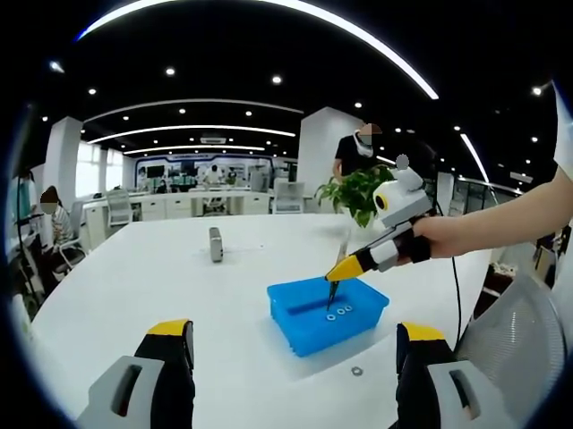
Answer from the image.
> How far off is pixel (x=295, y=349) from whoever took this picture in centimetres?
21.5 cm
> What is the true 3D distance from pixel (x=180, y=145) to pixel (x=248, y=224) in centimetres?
536.8 cm
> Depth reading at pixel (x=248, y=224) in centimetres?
90.8 cm
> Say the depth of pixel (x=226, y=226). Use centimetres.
83.3 cm
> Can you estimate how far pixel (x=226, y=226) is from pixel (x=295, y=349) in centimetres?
72.4 cm
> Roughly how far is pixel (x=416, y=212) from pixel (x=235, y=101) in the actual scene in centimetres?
401.5 cm
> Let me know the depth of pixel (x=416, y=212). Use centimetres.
21.8 cm
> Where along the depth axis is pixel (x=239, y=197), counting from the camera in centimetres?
285.4 cm
